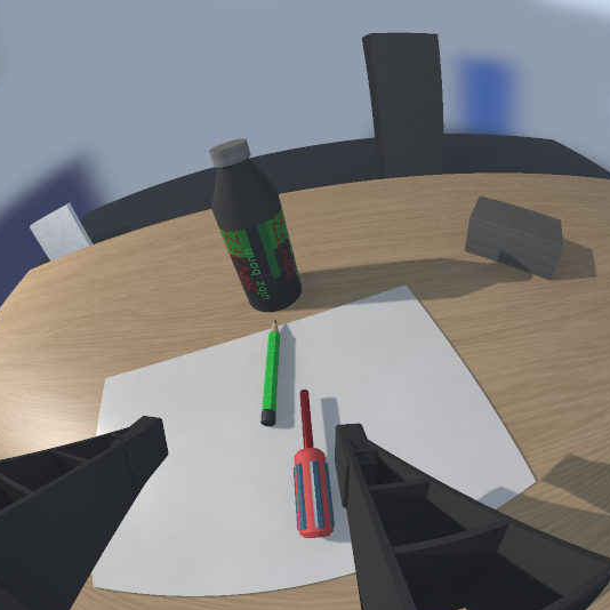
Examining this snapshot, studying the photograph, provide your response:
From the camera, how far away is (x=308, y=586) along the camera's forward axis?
0.12m

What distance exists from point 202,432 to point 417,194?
0.41 metres

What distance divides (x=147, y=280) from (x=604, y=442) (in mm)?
522

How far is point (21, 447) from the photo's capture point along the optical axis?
0.20 meters

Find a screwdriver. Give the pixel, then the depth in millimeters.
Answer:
(312, 482), 148 millimeters

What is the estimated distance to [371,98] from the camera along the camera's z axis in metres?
2.21

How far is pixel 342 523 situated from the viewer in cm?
14.3

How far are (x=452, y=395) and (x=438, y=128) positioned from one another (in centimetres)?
274.5

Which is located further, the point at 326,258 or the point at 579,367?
the point at 326,258

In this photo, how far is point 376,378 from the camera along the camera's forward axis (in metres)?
0.21

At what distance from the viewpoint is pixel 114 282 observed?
39.4 cm

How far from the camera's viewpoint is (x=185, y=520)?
0.15m

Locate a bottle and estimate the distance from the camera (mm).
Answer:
(254,229), 223 mm

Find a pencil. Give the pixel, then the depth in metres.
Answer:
[271,378], 0.217 metres

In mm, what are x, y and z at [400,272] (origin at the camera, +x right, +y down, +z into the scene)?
(97, -33, 292)

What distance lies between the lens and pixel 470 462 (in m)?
0.15

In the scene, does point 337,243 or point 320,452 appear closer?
point 320,452

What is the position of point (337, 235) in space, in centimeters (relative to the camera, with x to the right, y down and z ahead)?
(4.0, -8.5, 36.0)

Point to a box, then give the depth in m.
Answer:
(515, 237), 0.243 m

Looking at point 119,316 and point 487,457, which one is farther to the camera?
point 119,316
